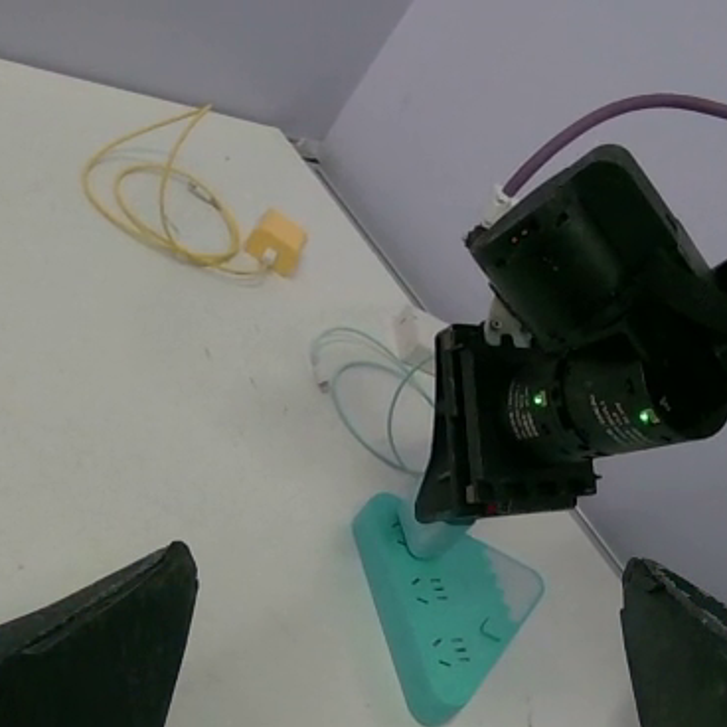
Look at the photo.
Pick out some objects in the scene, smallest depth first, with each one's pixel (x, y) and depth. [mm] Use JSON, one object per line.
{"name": "yellow cable", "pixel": [125, 218], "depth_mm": 565}
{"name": "yellow power adapter", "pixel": [277, 242], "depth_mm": 638}
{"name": "light green cable", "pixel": [338, 334], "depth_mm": 654}

